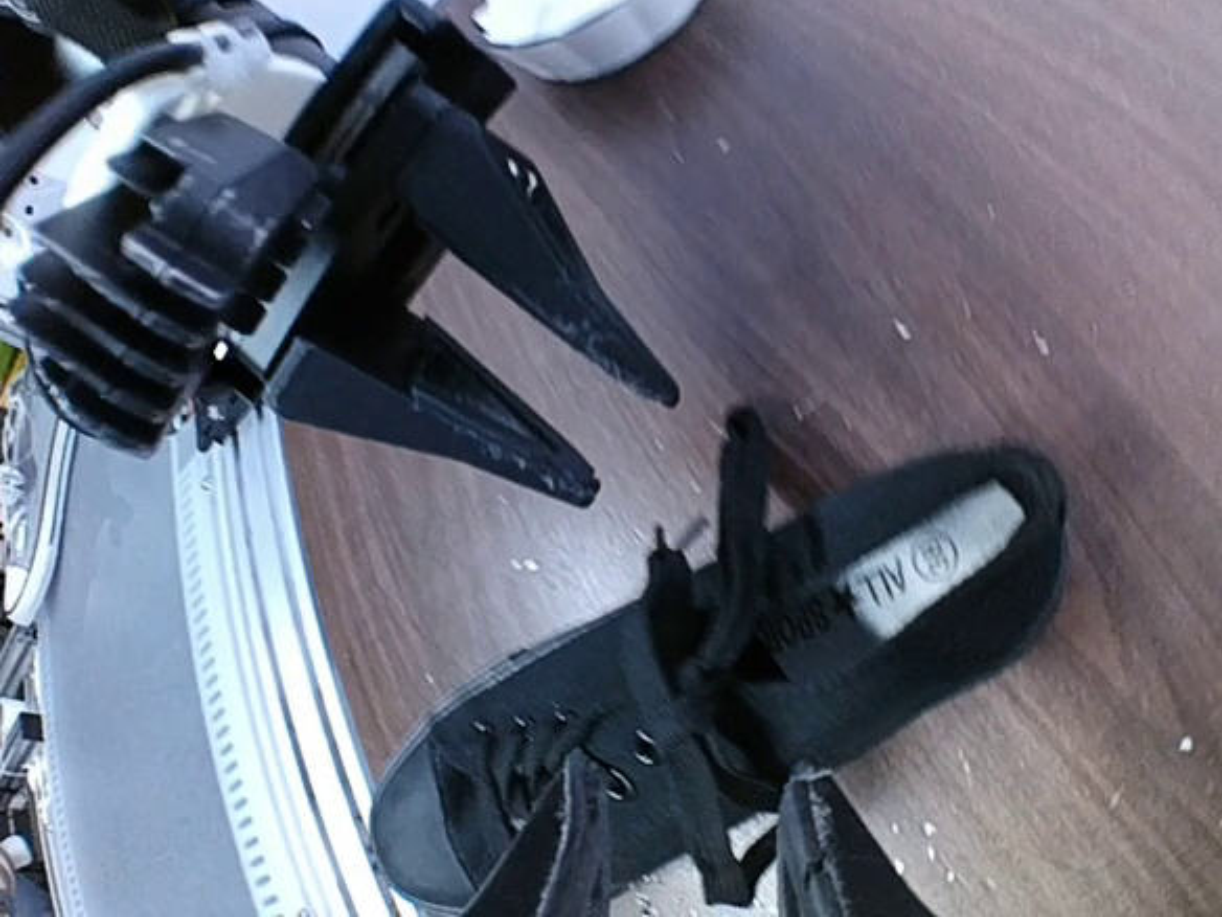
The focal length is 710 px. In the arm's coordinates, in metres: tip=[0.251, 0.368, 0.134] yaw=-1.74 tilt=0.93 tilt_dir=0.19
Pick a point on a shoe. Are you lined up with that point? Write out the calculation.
Shoe: pixel (768, 660)
Spot straight below the gripper: (863, 744)
Error right in the image ≈ -0.009 m
Error up in the image ≈ 0.024 m
Image right, in the arm's axes = (cos(yaw), sin(yaw)) = (cos(-1.74), sin(-1.74)) = (-0.168, -0.986)
Image up, in the arm's axes = (-sin(yaw), cos(yaw)) = (0.986, -0.168)
Move = error right * image right + error up * image up = -0.009 * (-0.168, -0.986) + 0.024 * (0.986, -0.168) = (0.025, 0.005) m
New position = tip + move = (0.251, 0.368) + (0.025, 0.005) = (0.276, 0.373) m
Length of the move = sqrt(0.025^2 + 0.005^2) = 0.025 m
Lined up (within 0.02 m)? 0.025 >= 0.02, so no
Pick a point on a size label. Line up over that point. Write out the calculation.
Size label: pixel (863, 608)
Spot straight below the gripper: (863, 744)
Error right in the image ≈ 0.012 m
Error up in the image ≈ 0.035 m
Image right, in the arm's axes = (cos(yaw), sin(yaw)) = (cos(-1.74), sin(-1.74)) = (-0.168, -0.986)
Image up, in the arm's axes = (-sin(yaw), cos(yaw)) = (0.986, -0.168)
Move = error right * image right + error up * image up = 0.012 * (-0.168, -0.986) + 0.035 * (0.986, -0.168) = (0.032, -0.018) m
New position = tip + move = (0.251, 0.368) + (0.032, -0.018) = (0.283, 0.350) m
Length of the move = sqrt(0.032^2 + (-0.018)^2) = 0.037 m
Lined up before the move (within 0.02 m)? 0.037 >= 0.02, so no
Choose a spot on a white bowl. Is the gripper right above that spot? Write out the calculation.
White bowl: pixel (601, 11)
Spot straight below the gripper: (863, 744)
Error right in the image ≈ -0.070 m
Error up in the image ≈ 0.311 m
Image right, in the arm's axes = (cos(yaw), sin(yaw)) = (cos(-1.74), sin(-1.74)) = (-0.168, -0.986)
Image up, in the arm's axes = (-sin(yaw), cos(yaw)) = (0.986, -0.168)
Move = error right * image right + error up * image up = -0.070 * (-0.168, -0.986) + 0.311 * (0.986, -0.168) = (0.318, 0.017) m
New position = tip + move = (0.251, 0.368) + (0.318, 0.017) = (0.569, 0.385) m
Length of the move = sqrt(0.318^2 + 0.017^2) = 0.318 m
Lined up (within 0.02 m)? 0.318 >= 0.02, so no
